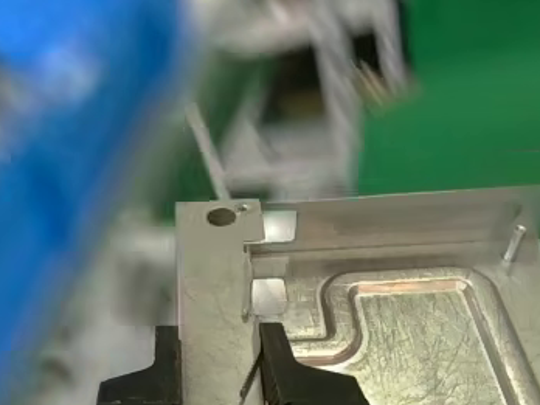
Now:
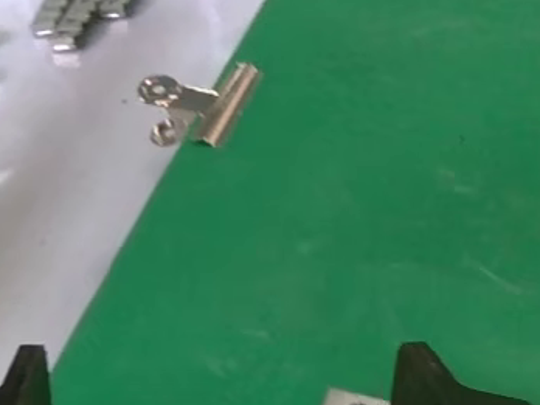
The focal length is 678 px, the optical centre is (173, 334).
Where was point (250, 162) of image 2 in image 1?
out of view
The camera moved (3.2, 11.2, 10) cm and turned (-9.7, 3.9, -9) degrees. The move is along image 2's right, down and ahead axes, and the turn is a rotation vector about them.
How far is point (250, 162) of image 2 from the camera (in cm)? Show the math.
Same point in image 1: out of view, so can't triangulate
Depth by eye ≈ 35.0 cm
